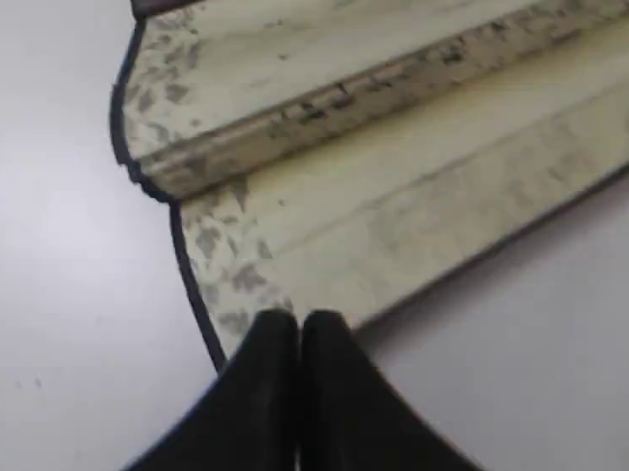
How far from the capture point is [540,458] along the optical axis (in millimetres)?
197

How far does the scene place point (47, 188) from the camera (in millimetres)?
242

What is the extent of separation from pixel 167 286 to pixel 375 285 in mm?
63

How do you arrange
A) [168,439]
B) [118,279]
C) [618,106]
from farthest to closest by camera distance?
[118,279] > [618,106] > [168,439]

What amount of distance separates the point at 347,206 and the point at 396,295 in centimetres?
2.7

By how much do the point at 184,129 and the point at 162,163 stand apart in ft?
0.039

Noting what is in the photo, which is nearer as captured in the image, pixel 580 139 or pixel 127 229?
pixel 580 139

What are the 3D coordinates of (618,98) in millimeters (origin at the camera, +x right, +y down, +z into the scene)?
(79, -36, 200)

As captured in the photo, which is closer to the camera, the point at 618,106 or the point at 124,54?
the point at 618,106

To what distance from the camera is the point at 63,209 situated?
0.786 ft

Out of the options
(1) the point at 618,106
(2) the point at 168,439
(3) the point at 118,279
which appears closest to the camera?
(2) the point at 168,439

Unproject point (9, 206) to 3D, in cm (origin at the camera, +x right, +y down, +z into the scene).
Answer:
(-9.7, -0.9, 24.5)

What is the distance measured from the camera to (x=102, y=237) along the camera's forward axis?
23.5cm

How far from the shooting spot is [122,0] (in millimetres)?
246

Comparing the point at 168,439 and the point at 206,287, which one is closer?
the point at 168,439

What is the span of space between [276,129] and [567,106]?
0.077 meters

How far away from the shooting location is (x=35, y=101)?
249 millimetres

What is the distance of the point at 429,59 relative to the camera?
19.8 centimetres

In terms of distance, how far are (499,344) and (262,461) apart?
13.9 cm

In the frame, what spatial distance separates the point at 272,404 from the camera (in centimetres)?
8.7

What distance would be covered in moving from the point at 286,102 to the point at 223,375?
0.115 m

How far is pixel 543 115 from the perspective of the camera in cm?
20.4

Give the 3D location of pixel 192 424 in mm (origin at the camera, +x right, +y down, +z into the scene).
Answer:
(-13, 20, 82)
